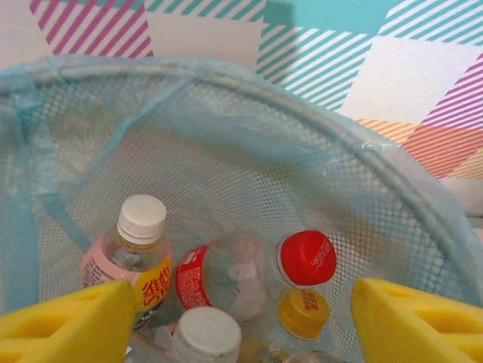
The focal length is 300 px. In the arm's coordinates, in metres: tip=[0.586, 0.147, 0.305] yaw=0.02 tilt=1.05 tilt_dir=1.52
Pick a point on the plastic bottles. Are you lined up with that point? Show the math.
Plastic bottles: at (219, 280)
Spot straight below the gripper: (225, 334)
Error right in the image ~ -0.004 m
Error up in the image ~ 0.035 m
Image right, in the arm's axes = (cos(yaw), sin(yaw)) = (cos(0.02), sin(0.02)) = (1.000, 0.020)
Image up, in the arm's axes = (-sin(yaw), cos(yaw)) = (-0.020, 1.000)
Move = error right * image right + error up * image up = -0.004 * (1.000, 0.020) + 0.035 * (-0.020, 1.000) = (-0.005, 0.035) m
New position = tip + move = (0.586, 0.147) + (-0.005, 0.035) = (0.581, 0.182) m
Length of the move = sqrt((-0.005)**2 + 0.035**2) = 0.035 m
Lined up (within 0.02 m)? 0.035 >= 0.02, so no
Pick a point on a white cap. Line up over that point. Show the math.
White cap: at (143, 216)
Spot straight below the gripper: (225, 334)
Error right in the image ~ -0.057 m
Error up in the image ~ 0.068 m
Image right, in the arm's axes = (cos(yaw), sin(yaw)) = (cos(0.02), sin(0.02)) = (1.000, 0.020)
Image up, in the arm's axes = (-sin(yaw), cos(yaw)) = (-0.020, 1.000)
Move = error right * image right + error up * image up = -0.057 * (1.000, 0.020) + 0.068 * (-0.020, 1.000) = (-0.058, 0.067) m
New position = tip + move = (0.586, 0.147) + (-0.058, 0.067) = (0.528, 0.214) m
Length of the move = sqrt((-0.058)**2 + 0.067**2) = 0.089 m
Lined up before moving (within 0.02 m)? 0.089 >= 0.02, so no
